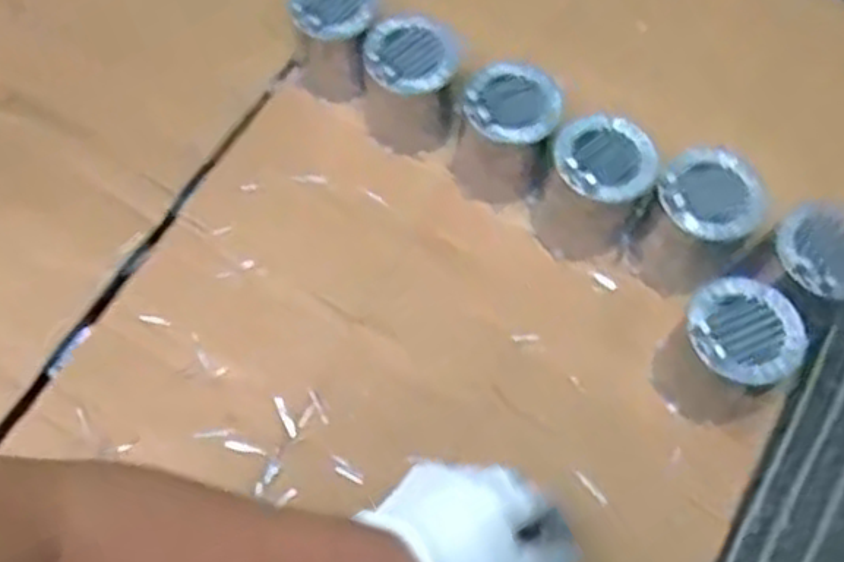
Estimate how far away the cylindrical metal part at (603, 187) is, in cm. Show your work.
Opposite edges: (615, 116), (570, 260)
True size ≈ 13.7 cm
Apparent size = √((615 − 570)² + (260 − 116)²) = 151 px
Focal length ≈ 960 px
Distance from the camera = focal length × true size ÷ apparent size = 960 × 13.7 ÷ 151 = 87.1 cm
